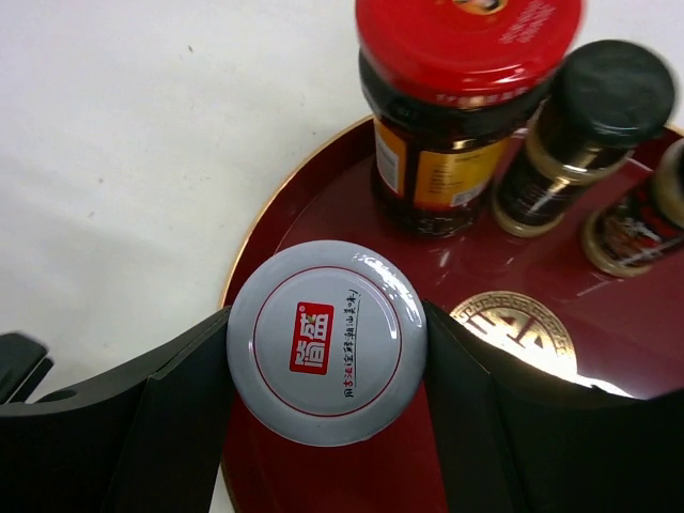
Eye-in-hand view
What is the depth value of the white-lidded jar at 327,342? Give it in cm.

11.8

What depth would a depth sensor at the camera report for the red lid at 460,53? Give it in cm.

11.4

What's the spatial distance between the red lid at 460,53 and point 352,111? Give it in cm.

16.4

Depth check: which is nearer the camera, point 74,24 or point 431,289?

point 431,289

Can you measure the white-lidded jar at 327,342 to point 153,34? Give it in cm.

30.0

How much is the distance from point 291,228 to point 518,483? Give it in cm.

19.7

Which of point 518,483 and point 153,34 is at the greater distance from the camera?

point 153,34

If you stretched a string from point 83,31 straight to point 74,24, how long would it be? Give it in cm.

1.2

